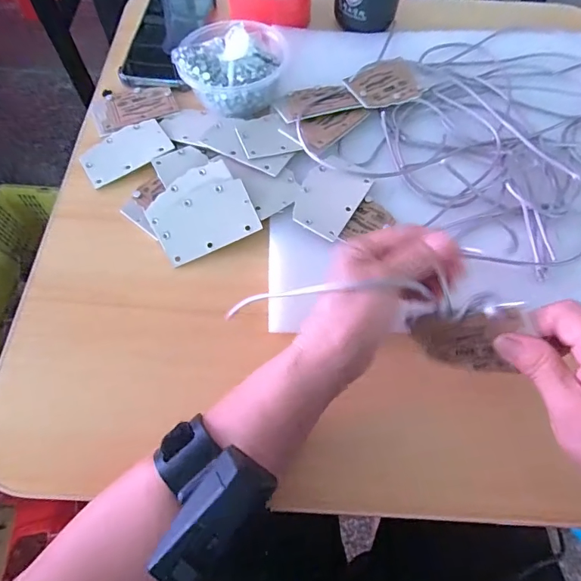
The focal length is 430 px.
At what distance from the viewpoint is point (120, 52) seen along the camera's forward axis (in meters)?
0.490

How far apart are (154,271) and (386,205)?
8.45 inches

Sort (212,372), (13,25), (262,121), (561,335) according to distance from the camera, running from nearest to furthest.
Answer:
(561,335)
(212,372)
(262,121)
(13,25)

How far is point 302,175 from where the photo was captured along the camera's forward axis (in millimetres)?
395

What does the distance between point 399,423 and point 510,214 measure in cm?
21.4

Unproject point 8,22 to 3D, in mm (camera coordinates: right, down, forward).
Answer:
(-981, -934, 1481)

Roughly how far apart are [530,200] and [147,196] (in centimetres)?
35.2

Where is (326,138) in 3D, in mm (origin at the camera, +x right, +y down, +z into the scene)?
(35, -147, 409)

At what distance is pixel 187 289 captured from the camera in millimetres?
365

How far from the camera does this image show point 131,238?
37.9 cm

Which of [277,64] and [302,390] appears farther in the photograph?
[277,64]

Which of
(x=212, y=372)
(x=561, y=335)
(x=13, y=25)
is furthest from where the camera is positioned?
(x=13, y=25)

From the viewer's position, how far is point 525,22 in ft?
1.664

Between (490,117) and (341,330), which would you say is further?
(490,117)

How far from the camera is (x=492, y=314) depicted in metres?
0.263

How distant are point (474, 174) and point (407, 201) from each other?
7.0 cm

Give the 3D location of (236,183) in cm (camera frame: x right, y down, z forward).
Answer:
(-4.8, -9.5, 37.8)

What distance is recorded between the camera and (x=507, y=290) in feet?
1.182

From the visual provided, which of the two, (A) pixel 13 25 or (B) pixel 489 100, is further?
(A) pixel 13 25

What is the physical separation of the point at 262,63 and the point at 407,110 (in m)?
0.152

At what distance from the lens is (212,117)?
1.428 feet

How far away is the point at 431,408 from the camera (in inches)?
12.42

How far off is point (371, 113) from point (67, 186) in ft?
0.989
